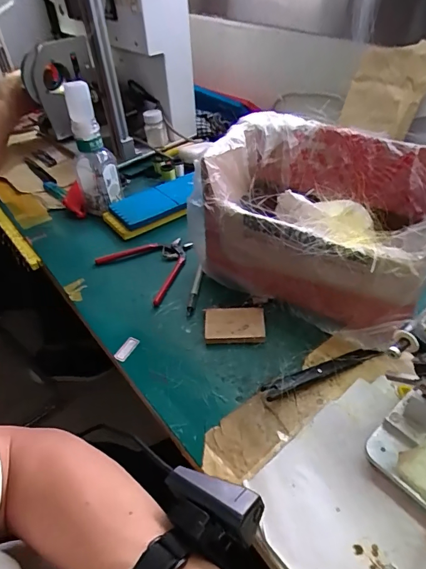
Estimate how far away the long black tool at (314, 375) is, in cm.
43.1
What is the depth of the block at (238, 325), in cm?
48.6
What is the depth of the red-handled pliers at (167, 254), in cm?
58.7
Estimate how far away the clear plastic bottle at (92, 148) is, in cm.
63.6
